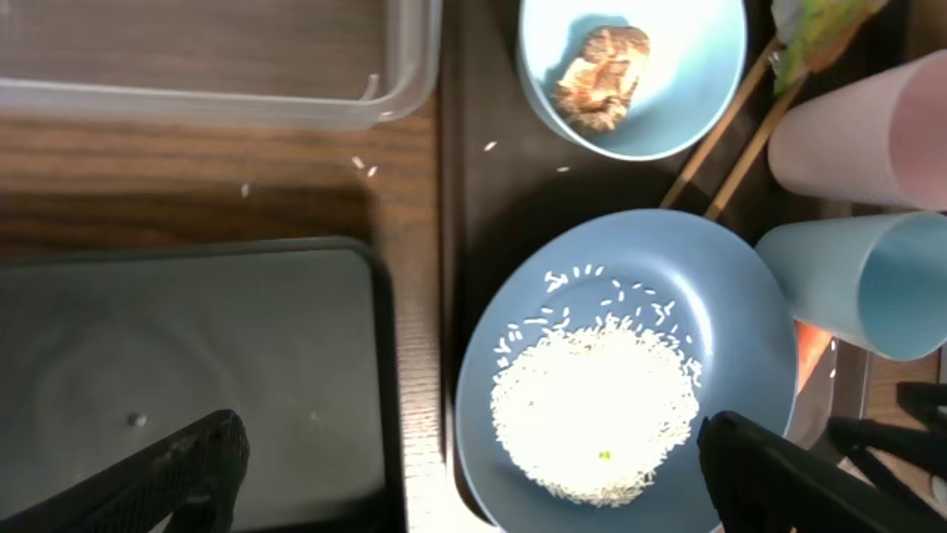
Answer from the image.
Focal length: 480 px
Q1. Could you work out how far sideways the hand needs to shift to line up with the small light-blue bowl located at (x=696, y=28) in m?
A1. Right 0.119 m

Q2. How far is the light-blue cup located at (x=860, y=267) from where the fingertips are in m?
A2. Around 0.234 m

Q3. Distance from the jaw tips to the small light-blue bowl located at (x=696, y=28) along the approach axis in m?
A3. Around 0.218 m

